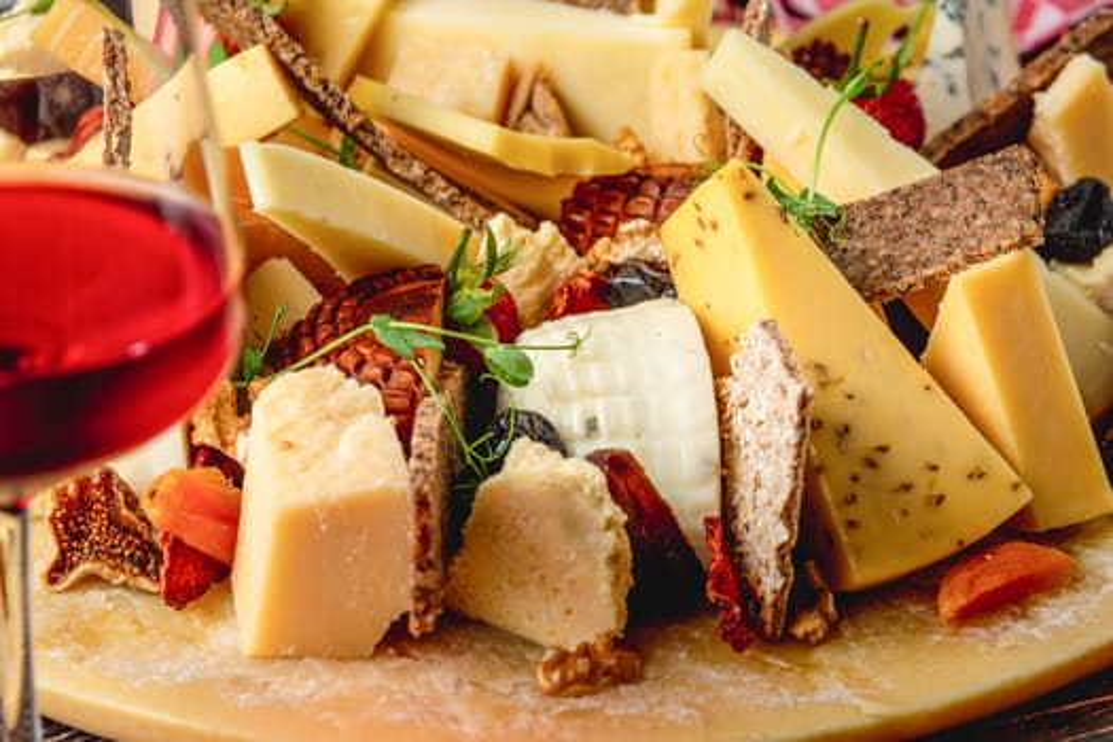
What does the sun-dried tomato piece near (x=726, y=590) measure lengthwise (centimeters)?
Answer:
3.5 centimetres.
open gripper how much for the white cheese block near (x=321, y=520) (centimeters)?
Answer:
4.3 centimetres.
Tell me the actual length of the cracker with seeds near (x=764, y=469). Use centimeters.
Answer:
8.3 centimetres.
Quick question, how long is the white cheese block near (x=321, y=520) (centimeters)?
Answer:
7.4 centimetres.
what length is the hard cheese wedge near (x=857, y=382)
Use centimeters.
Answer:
12.0 centimetres.
